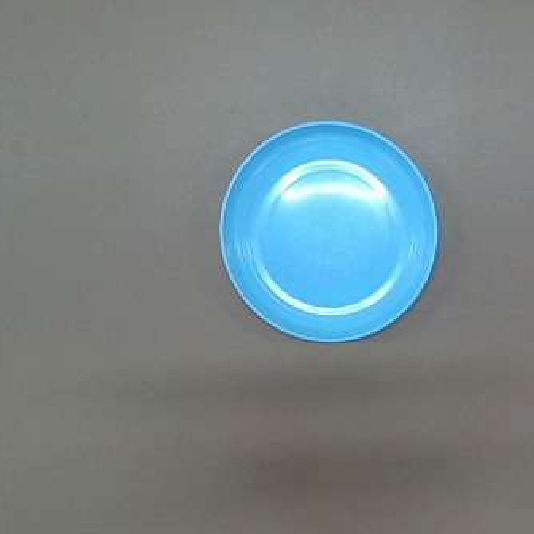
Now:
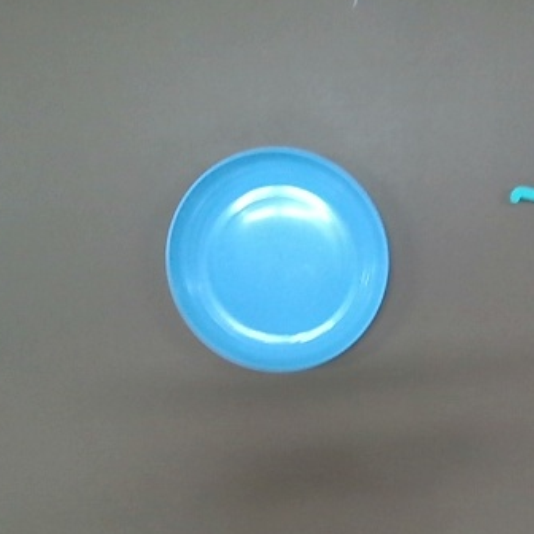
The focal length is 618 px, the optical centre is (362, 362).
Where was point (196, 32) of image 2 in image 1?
[265, 3]
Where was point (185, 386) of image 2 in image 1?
[226, 352]
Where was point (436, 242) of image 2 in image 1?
[483, 226]
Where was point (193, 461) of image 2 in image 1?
[227, 426]
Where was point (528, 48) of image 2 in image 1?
out of view
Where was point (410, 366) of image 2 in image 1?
[448, 346]
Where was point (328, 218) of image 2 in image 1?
[379, 194]
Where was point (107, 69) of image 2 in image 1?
[175, 33]
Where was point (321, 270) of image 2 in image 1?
[370, 246]
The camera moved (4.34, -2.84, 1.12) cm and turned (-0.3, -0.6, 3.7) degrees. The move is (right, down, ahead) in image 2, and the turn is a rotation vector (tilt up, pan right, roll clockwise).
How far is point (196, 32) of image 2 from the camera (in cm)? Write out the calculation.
In image 1: (265, 3)
Lens distortion: small
With the camera's turn undone = (265, 3) rotated by (0.3, 0.6, -3.7) degrees = (248, 6)
Disparity in x = 248 - 196 = 52 px
Pixels from centre = 248 - 362 = -114 px
Depth = (focal length * move right - pixels from centre * move ahead) / disparity = (618 * 4.34 - (-114) * 1.12) / 52 = (2682.12 - (-127.68)) / 52 = 2809.8 / 52 = 54.0 cm
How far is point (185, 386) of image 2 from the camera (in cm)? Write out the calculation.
In image 1: (226, 352)
Lens distortion: small
With the camera's turn undone = (226, 352) rotated by (0.3, 0.6, -3.7) degrees = (232, 357)
Disparity in x = 232 - 185 = 47 px
Pixels from centre = 232 - 362 = -130 px
Depth = (focal length * move right - pixels from centre * move ahead) / disparity = (618 * 4.34 - (-130) * 1.12) / 47 = (2682.12 - (-145.6)) / 47 = 2827.72 / 47 = 60.2 cm
